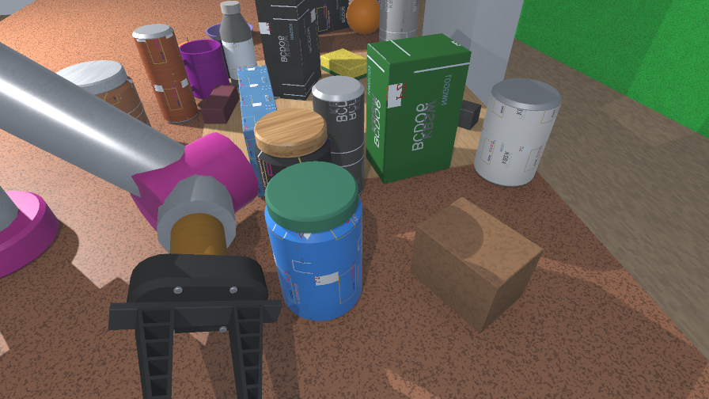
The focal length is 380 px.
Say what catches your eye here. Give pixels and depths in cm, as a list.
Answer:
- can (166, 72): 54.1 cm
- jar (316, 238): 26.5 cm
- box (220, 104): 58.3 cm

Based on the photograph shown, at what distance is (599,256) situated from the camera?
0.388m

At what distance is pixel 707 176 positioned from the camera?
193.4cm

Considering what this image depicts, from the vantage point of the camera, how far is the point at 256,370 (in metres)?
0.227

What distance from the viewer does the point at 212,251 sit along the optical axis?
0.281 meters

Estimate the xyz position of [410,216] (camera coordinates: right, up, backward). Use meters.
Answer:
(0.063, -0.019, -0.435)

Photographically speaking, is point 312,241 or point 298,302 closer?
point 312,241

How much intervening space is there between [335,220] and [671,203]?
2.132 metres

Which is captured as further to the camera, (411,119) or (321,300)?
(411,119)

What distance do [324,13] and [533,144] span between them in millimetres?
642

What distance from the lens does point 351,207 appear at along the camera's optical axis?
269 mm

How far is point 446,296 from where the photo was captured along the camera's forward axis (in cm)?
34.2

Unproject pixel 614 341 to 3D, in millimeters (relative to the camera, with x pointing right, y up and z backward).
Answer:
(217, -118, -319)

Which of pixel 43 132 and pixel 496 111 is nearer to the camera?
pixel 43 132

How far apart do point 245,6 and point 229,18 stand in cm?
54.3

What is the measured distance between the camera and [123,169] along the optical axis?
1.087 ft

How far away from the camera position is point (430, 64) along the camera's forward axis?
15.45 inches

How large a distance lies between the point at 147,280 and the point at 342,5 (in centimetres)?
83.4
